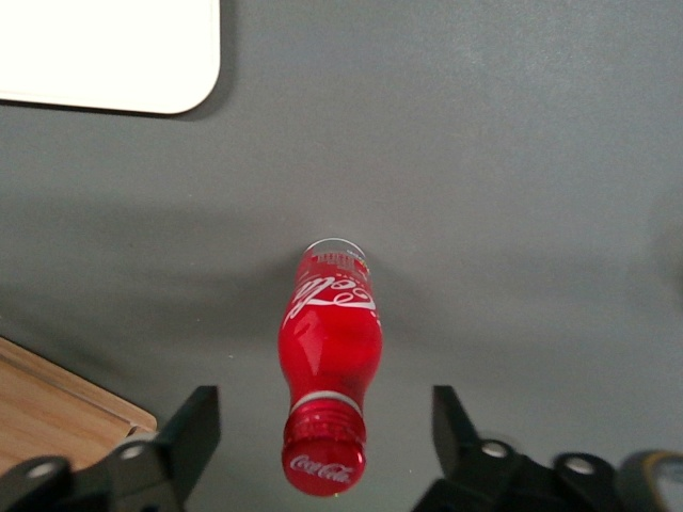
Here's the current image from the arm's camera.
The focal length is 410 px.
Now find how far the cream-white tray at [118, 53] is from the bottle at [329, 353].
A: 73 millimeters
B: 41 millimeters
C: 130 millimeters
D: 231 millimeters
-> D
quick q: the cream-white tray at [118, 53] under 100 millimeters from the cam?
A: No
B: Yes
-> A
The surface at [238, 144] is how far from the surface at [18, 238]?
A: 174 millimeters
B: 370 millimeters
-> A
